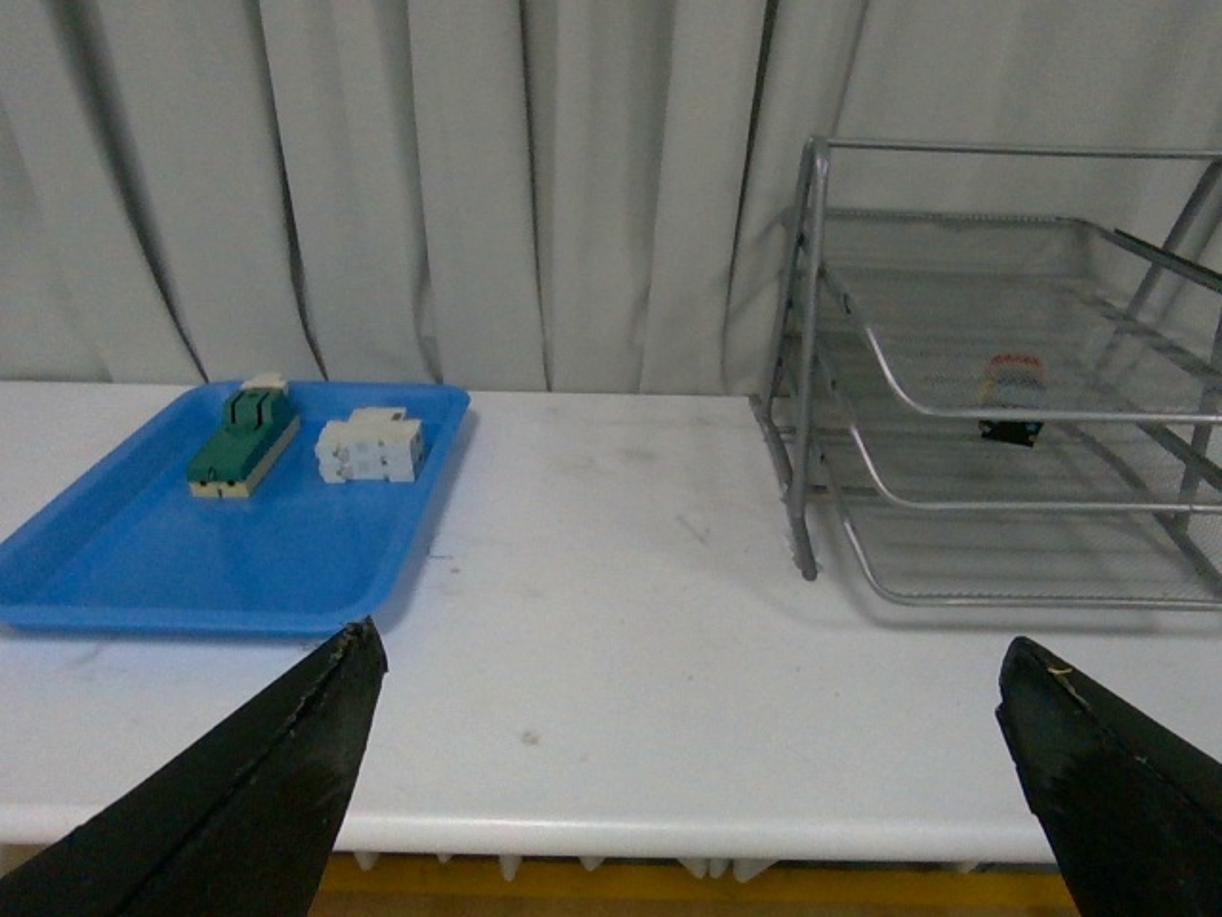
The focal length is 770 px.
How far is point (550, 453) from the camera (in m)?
0.661
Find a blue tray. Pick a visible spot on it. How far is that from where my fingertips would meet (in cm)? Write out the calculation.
Where the fingertips would meet: at (677, 630), depth ≈ 10.2 cm
Blue tray: at (212, 526), depth ≈ 56.1 cm
Forward = object depth - fingertip depth = 56.1 - 10.2 = 45.9 cm
Right of the fingertips ≈ -30.3 cm
Down from the fingertips ≈ 2.0 cm
Straight-line distance = √(forward² + right² + down²) = √(45.9² + (-30.3)² + 2.0²) = 55.0 cm
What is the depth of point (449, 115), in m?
0.599
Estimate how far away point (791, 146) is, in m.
0.612
